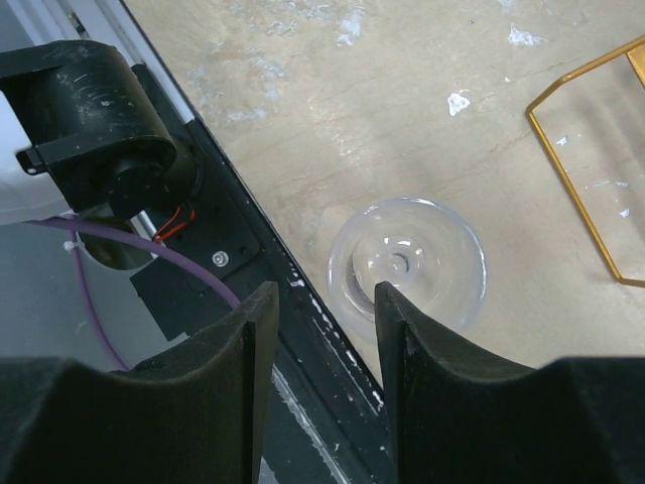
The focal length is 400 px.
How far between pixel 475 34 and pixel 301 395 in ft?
1.06

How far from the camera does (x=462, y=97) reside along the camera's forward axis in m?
0.31

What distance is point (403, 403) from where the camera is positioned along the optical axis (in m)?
0.09

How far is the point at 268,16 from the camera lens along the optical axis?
0.34 m

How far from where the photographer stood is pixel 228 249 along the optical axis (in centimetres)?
33.1

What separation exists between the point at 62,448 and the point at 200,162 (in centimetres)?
32.2

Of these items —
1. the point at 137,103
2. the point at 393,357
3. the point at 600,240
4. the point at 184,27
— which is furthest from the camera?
the point at 184,27

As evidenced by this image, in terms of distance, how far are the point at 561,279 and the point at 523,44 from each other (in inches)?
7.32

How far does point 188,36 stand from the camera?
348 mm

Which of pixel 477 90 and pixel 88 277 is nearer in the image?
pixel 477 90

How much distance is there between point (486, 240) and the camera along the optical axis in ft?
1.02

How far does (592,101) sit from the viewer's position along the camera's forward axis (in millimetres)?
300

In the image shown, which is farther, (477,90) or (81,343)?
(81,343)

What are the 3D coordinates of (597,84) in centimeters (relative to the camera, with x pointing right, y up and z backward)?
(20.6, 12.5, -30.0)

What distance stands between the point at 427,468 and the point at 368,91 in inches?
11.91

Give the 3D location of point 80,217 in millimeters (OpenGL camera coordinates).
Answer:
(-162, 20, -255)

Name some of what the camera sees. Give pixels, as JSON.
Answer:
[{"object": "clear wine glass", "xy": [407, 267]}]

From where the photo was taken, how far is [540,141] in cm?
30.5
